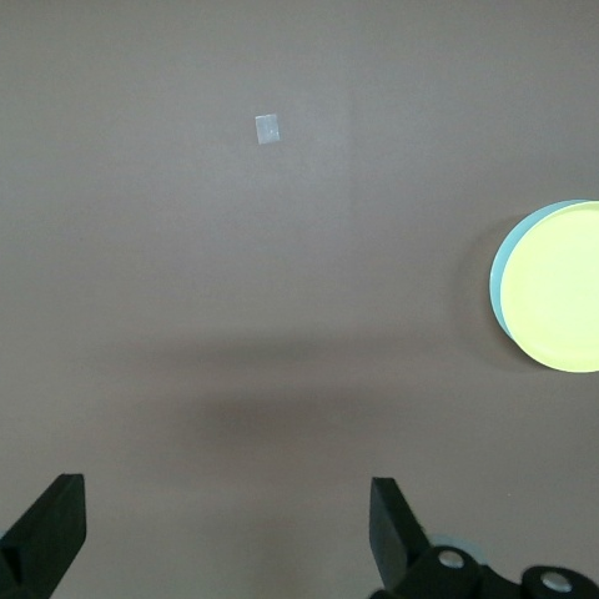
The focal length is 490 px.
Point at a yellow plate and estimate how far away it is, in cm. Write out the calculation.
Pixel: (578, 277)
Edge pixels: (577, 205), (577, 371)
Size in pixels = 371 - 205 = 166 px
True size ≈ 18.6 cm
Distance = focal length · true size / size in pixels = 490 · 18.6 / 166 = 54.9 cm
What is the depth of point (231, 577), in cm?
62.2
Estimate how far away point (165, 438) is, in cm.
59.7
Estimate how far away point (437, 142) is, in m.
0.530
